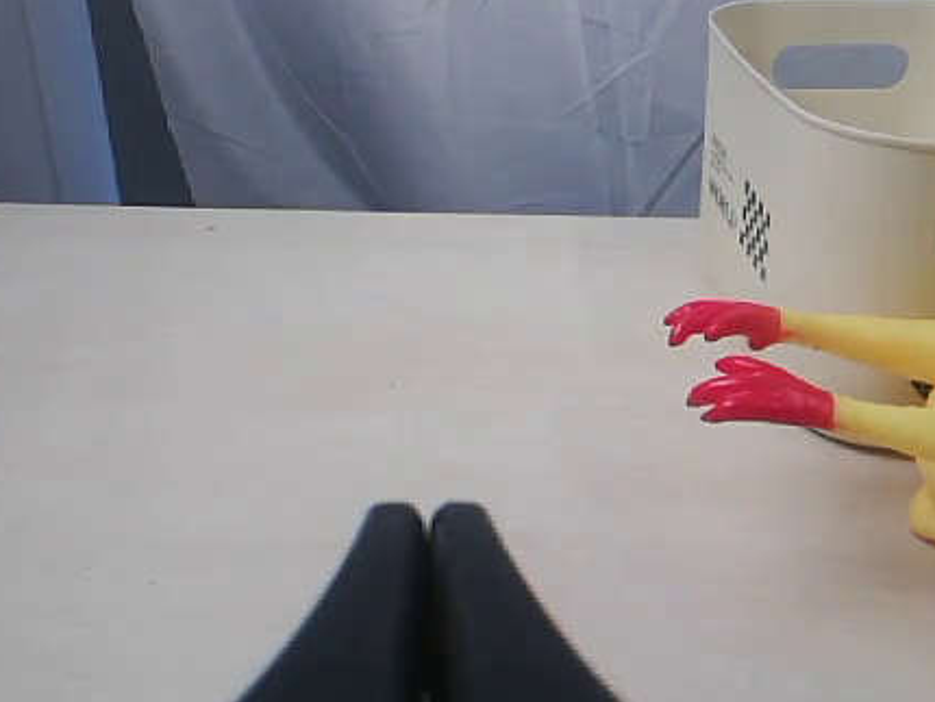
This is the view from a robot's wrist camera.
the red feet at (753, 390) side relative to gripper (left/right) ... right
sensor-to-red feet at (753, 390) distance (centimetres) ... 35.4
